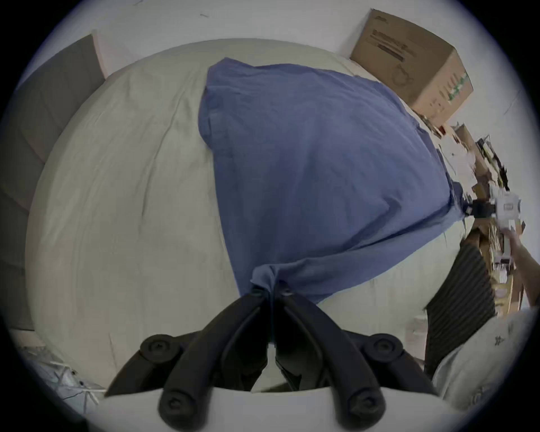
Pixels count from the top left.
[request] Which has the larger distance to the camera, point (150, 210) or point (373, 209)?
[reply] When point (150, 210) and point (373, 209) are compared by camera distance, the farther is point (373, 209).
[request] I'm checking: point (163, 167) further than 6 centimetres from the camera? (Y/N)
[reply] Y
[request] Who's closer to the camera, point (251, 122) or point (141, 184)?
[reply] Between point (251, 122) and point (141, 184), the one that comes first in depth is point (141, 184).
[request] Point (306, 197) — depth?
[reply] Along the camera's viewing axis, point (306, 197) is 15.0 centimetres out.
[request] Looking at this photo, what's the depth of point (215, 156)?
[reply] Point (215, 156) has a depth from the camera of 15.2 centimetres.
